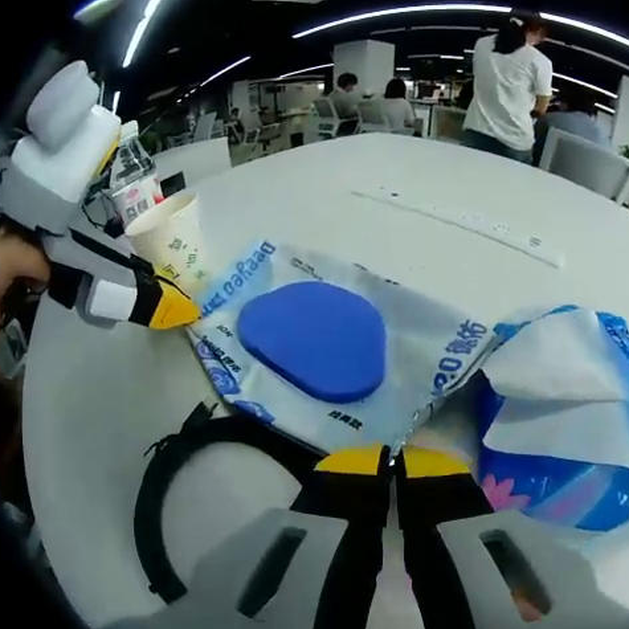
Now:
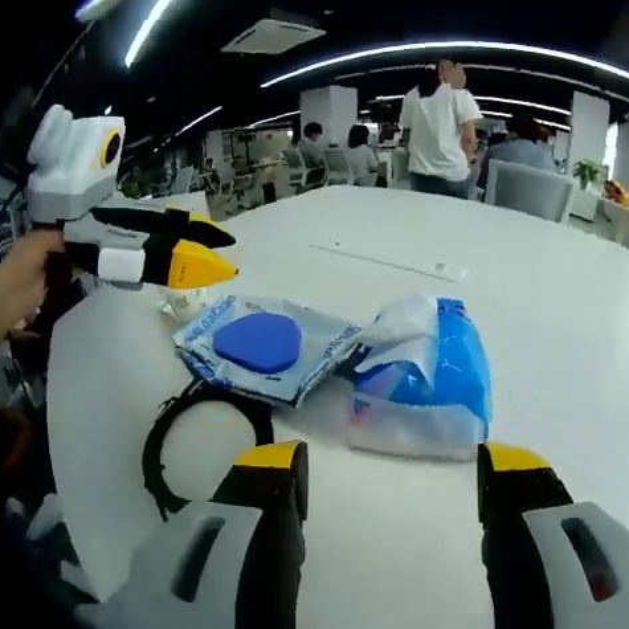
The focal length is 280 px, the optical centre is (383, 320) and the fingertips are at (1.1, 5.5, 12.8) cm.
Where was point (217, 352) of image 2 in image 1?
[245, 345]
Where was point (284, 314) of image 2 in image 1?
[351, 289]
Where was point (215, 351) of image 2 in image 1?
[241, 342]
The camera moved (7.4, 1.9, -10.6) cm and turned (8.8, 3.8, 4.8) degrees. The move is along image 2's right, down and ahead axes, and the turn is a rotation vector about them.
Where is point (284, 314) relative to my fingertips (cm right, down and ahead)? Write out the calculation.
Same point in image 1: (351, 289)
Lens distortion: too large to triangulate
Depth ≈ 29.9 cm
Right of the camera ≈ -11.1 cm
Down from the camera ≈ -0.7 cm
Offset = (right, down, depth) − fingertips = (-11.1, -0.7, 29.9) − (1.1, 5.5, 12.8) = (-12.2, -6.2, 17.1) cm
Between the fingers? no
